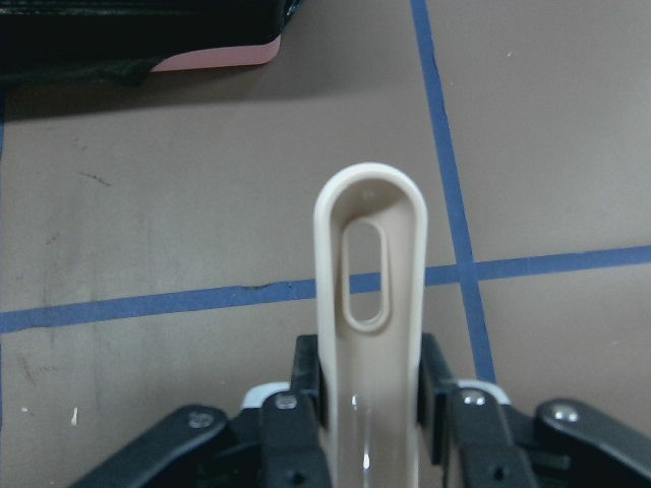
> how far away is the point at 235,230 from the camera in this shot
Use cm. Leave out the unit.
24.7
> How much distance separates the camera from the point at 173,23 in cm? Leave out the unit.
22.0
> I want to know how far the point at 454,138 is from the camera. Use cm. Leave out the unit.
26.8
> depth from camera for the point at 209,239
Use cm. Leave out the unit.
24.5
> How far from the camera would you say the point at 482,368 is in cm? Leave out the unit.
24.1
> Checking: how far is the point at 357,227 from my camera right now in cm? Leave out the unit.
25.1
